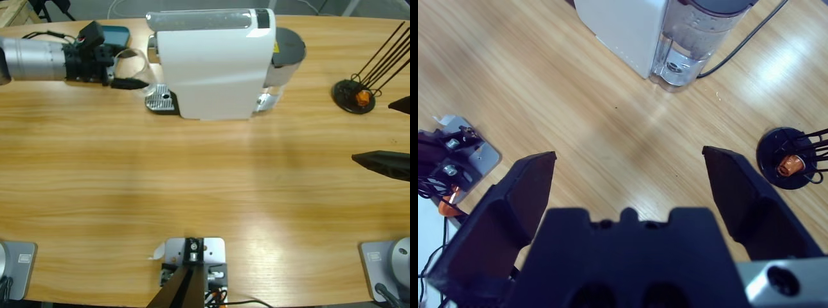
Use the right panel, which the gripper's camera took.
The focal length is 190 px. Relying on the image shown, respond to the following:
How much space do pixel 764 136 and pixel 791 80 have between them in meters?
0.128

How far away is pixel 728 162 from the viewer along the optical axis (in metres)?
0.092

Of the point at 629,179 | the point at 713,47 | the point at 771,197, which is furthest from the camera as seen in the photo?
the point at 629,179

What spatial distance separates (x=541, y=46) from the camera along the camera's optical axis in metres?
0.349

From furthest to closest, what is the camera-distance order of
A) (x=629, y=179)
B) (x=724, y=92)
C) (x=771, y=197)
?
(x=724, y=92) > (x=629, y=179) > (x=771, y=197)

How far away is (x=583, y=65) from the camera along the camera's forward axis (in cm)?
34.7

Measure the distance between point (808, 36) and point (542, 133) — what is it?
0.561 metres

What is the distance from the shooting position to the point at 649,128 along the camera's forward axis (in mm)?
338

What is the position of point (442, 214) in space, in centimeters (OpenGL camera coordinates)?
(-28.7, -8.0, -28.7)

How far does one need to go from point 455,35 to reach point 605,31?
29.3 cm

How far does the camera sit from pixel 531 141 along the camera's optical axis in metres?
0.327

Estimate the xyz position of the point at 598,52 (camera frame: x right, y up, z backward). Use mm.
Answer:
(-55, 204, -351)

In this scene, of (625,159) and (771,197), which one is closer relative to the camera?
(771,197)

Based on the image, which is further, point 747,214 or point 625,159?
point 625,159

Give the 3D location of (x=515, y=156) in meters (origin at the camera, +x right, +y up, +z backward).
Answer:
(-0.191, 0.011, -0.323)

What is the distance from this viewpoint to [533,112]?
333mm

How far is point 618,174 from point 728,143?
0.674 ft

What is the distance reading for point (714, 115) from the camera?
13.59 inches

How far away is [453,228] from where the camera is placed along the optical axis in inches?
12.02

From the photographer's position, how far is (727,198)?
0.305 feet

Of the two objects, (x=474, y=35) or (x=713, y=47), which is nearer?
(x=713, y=47)

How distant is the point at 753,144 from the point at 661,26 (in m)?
0.252

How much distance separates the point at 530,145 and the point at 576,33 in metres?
0.225
